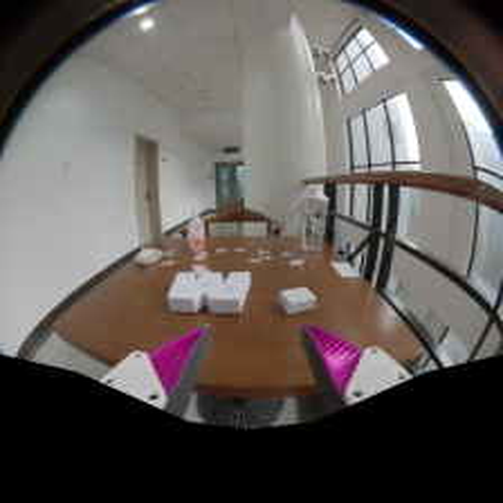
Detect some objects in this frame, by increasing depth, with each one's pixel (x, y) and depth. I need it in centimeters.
1. white box: [230, 297]; 31.8 cm
2. white box: [185, 295]; 32.0 cm
3. white box: [299, 299]; 32.4 cm
4. white paper scrap: [342, 268]; 49.9 cm
5. white computer mouse: [147, 257]; 53.3 cm
6. clear plastic bottle: [315, 205]; 55.8 cm
7. clear plastic bottle: [196, 227]; 63.5 cm
8. wooden chair: [236, 214]; 136.4 cm

